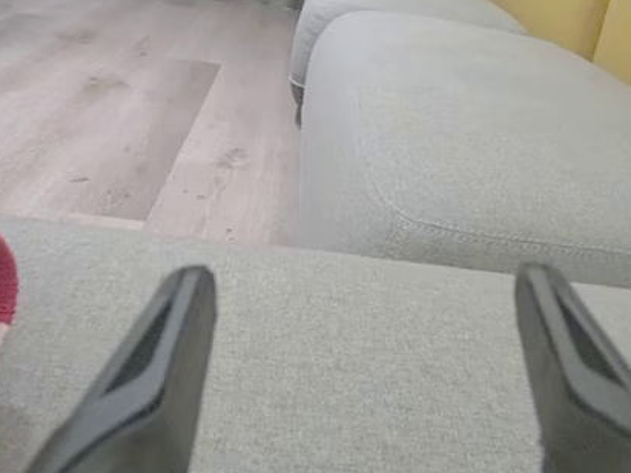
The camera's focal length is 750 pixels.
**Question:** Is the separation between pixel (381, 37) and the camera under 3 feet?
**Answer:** Nope

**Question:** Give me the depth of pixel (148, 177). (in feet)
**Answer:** Roughly 5 feet

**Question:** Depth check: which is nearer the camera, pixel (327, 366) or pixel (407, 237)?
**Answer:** Pixel (327, 366)

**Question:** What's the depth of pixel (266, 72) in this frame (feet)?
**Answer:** Roughly 8 feet

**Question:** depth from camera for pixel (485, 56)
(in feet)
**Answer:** Roughly 4 feet

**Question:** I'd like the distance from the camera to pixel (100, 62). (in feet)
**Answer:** Roughly 7 feet

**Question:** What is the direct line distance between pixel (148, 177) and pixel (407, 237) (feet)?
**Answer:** Roughly 3 feet

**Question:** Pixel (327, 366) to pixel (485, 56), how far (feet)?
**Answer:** Roughly 3 feet

